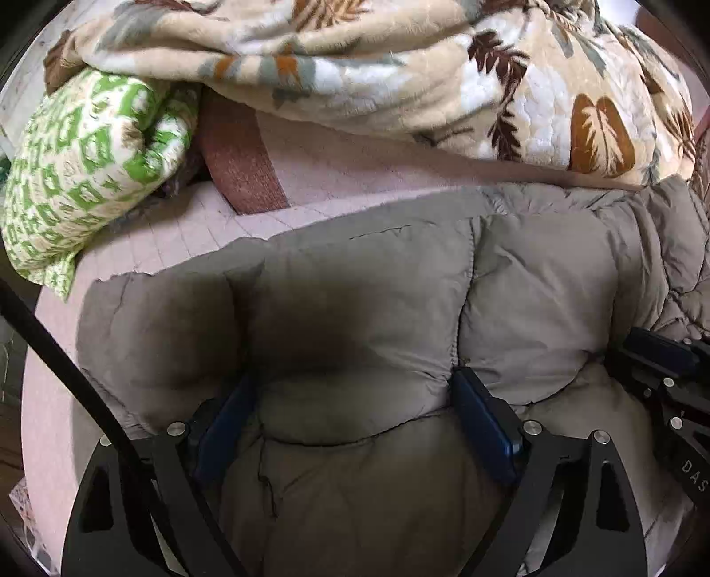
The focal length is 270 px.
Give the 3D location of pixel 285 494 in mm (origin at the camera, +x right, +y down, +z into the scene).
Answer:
(-23, 67, 73)

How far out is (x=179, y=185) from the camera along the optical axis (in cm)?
29.4

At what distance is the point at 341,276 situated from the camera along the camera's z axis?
95 mm

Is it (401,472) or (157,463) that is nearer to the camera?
(157,463)

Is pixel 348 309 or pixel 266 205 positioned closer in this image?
pixel 348 309

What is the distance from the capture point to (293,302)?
96mm

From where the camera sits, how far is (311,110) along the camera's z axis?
0.171m

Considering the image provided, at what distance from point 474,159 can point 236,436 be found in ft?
0.971

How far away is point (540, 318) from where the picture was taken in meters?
0.089

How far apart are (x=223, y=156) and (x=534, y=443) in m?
0.342

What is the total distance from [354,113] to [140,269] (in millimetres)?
286

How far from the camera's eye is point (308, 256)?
100 mm

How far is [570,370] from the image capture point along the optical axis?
9.2cm

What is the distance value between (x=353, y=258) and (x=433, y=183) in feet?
0.757

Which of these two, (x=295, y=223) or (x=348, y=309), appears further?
(x=295, y=223)

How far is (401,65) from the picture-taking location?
14.3 centimetres

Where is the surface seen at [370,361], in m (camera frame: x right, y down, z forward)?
(0.006, 0.023, 0.095)

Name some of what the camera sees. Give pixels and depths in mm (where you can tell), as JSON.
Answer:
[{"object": "grey-brown puffer jacket", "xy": [532, 283], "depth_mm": 89}, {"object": "green-and-white pillow", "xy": [88, 164]}, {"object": "pink bed", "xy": [186, 230], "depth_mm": 278}, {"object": "leaf-patterned beige blanket", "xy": [444, 75], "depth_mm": 154}]
